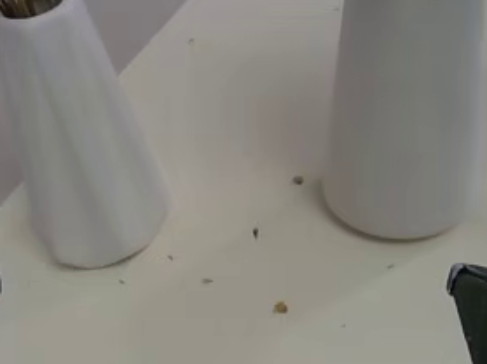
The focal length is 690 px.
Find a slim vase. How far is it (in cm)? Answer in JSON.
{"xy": [96, 190], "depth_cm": 35.4}
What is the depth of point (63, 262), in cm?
39.3
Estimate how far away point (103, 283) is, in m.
0.39
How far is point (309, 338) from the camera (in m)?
0.33
